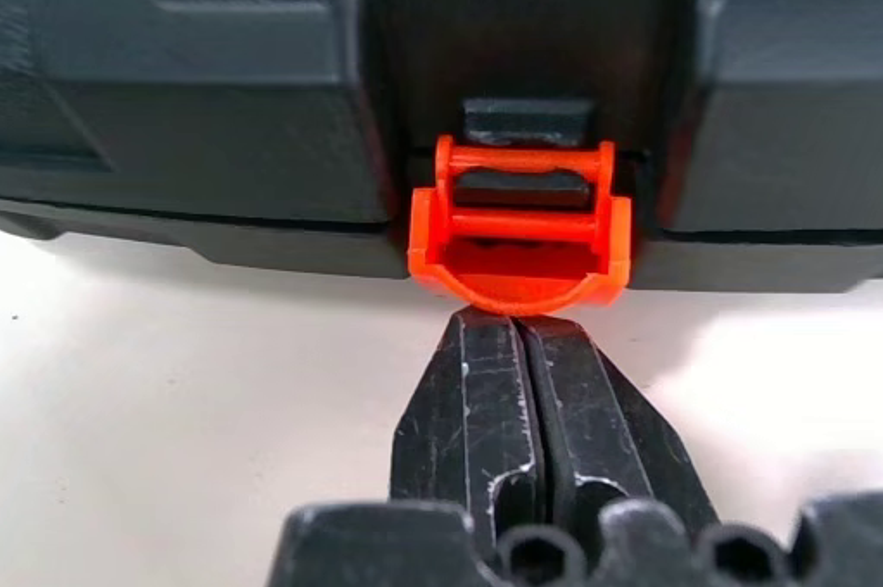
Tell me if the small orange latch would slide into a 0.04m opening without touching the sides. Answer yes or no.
yes
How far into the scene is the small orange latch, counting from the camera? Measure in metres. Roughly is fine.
0.08m
